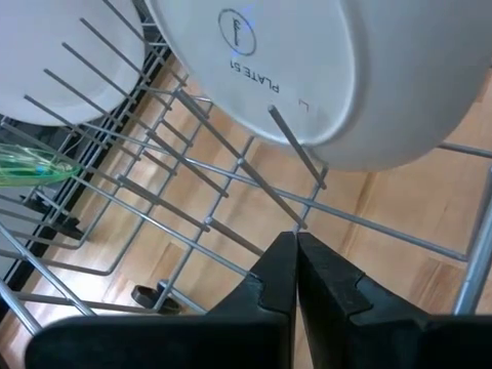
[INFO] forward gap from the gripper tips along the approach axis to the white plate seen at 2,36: 0.273 metres
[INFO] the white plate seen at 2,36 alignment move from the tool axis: left: 0.283 metres, then up: 0.086 metres
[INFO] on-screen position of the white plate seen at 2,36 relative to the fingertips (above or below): above
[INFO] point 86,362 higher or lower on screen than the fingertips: lower
